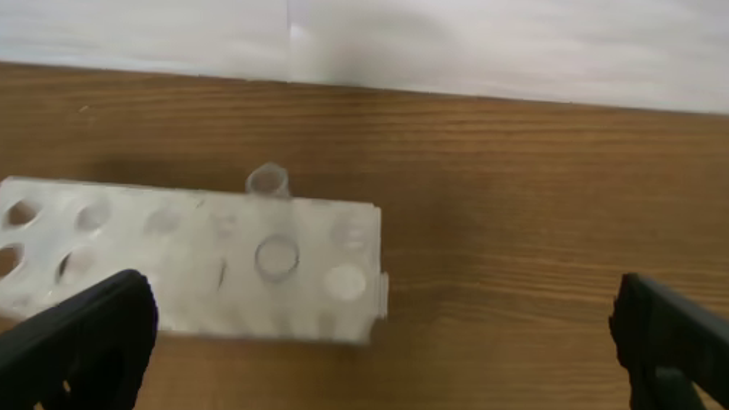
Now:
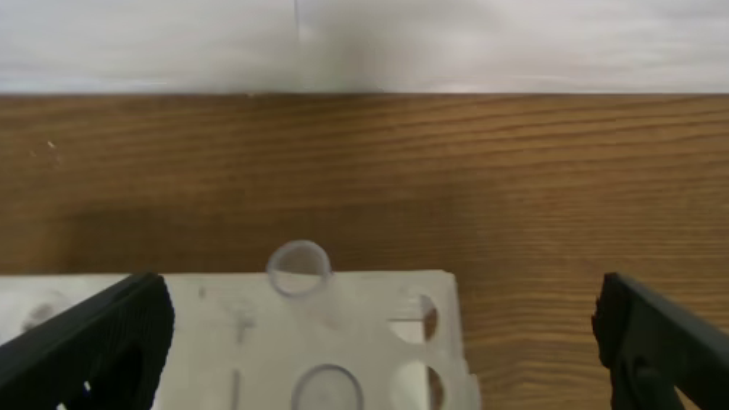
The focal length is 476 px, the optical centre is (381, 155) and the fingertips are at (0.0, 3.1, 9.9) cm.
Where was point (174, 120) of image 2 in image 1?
[185, 95]
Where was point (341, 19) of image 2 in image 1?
[324, 26]
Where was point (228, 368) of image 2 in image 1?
[216, 256]
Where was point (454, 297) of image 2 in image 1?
[378, 224]
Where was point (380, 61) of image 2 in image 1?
[356, 62]
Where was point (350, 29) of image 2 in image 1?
[331, 34]
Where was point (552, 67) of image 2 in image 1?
[497, 76]
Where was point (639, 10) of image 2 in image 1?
[569, 36]
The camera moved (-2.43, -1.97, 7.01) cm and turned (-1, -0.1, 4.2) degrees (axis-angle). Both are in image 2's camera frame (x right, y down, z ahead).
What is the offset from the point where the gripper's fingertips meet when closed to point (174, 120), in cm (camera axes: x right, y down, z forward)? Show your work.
In image 1: (185, 95)
Lens distortion: small
Corrected for the turn = (185, 95) rotated by (1, 0.1, -4.2) degrees = (181, 101)
Shift in y = 101 − 120 = -19 px
Pixels from centre = 101 − 155 = -54 px
Depth = (focal length × move down − pixels from centre × move ahead) / shift = (476 × (-1.97) − (-54) × 7.01) / (-19) = (-937.72 − (-378.54)) / (-19) = -559.18 / (-19) = 29.4 cm
Right of the camera = (x − centre x) × depth / focal length = (174 − 381) × 29.4 / 476 = -12.8 cm
Down from the camera = (y − centre y) × depth / focal length = (120 − 155) × 29.4 / 476 = -2.2 cm
Offset = (right, down, depth) − fingertips = (-12.8, -2.2, 29.4) − (0.0, 3.1, 9.9) = (-12.8, -5.3, 19.5) cm
Between the fingers? no
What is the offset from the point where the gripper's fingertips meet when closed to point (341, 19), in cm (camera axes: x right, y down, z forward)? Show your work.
In image 1: (324, 26)
Lens distortion: small
Corrected for the turn = (324, 26) rotated by (1, 0.1, -4.2) degrees = (315, 22)
Shift in x = 315 − 341 = -26 px
Pixels from centre = 315 − 381 = -66 px
Depth = (focal length × move right − pixels from centre × move ahead) / shift = (476 × (-2.43) − (-66) × 7.01) / (-26) = (-1156.68 − (-462.66)) / (-26) = -694.02 / (-26) = 26.7 cm
Right of the camera = (x − centre x) × depth / focal length = (341 − 381) × 26.7 / 476 = -2.2 cm
Down from the camera = (y − centre y) × depth / focal length = (19 − 155) × 26.7 / 476 = -7.6 cm
Offset = (right, down, depth) − fingertips = (-2.2, -7.6, 26.7) − (0.0, 3.1, 9.9) = (-2.2, -10.7, 16.8) cm
Between the fingers? no
